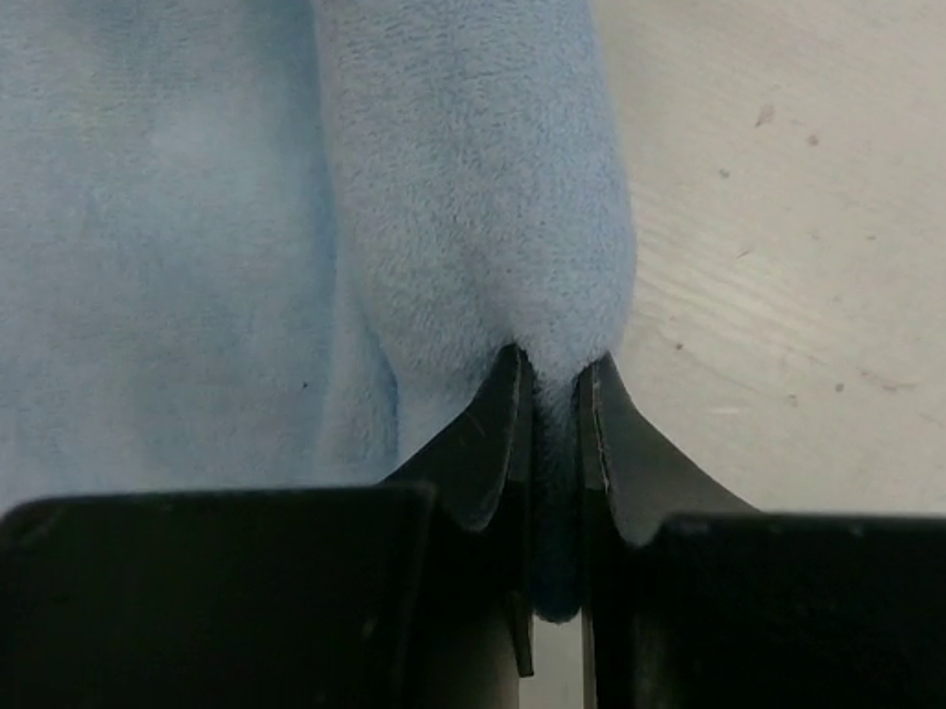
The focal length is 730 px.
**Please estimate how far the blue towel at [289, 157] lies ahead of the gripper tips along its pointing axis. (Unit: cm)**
5.3 cm.

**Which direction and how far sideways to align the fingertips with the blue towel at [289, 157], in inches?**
2.6 in to the left.

